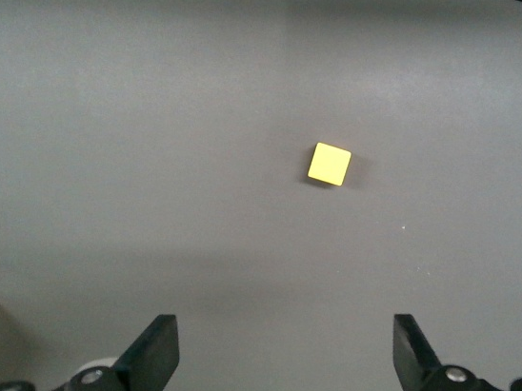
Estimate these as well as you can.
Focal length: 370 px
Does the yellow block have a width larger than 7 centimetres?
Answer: No
